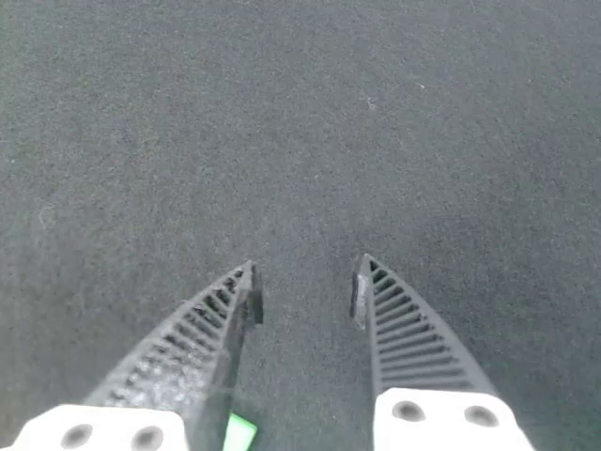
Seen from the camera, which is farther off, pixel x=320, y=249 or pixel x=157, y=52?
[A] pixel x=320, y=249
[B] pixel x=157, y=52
[B]
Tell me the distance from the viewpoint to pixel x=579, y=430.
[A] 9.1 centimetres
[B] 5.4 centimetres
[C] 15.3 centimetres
[C]
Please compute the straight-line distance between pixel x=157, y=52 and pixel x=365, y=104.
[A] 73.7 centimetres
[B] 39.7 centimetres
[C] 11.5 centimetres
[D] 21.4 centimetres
[C]
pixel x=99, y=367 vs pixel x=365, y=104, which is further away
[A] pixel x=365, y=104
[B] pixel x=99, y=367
[A]
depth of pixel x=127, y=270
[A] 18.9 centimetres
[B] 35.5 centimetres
[A]
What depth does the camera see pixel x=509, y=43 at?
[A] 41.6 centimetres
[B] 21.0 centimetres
[B]
